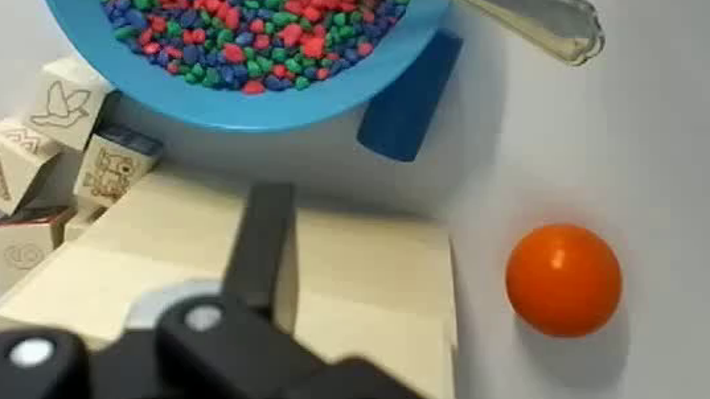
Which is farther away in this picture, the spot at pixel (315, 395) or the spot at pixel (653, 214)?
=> the spot at pixel (653, 214)
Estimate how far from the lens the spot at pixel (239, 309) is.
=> 12.0 centimetres
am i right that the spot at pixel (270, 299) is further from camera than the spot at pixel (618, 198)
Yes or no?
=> no
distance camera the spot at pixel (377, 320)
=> 34.2 centimetres
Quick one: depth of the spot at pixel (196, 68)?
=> 41.7 centimetres
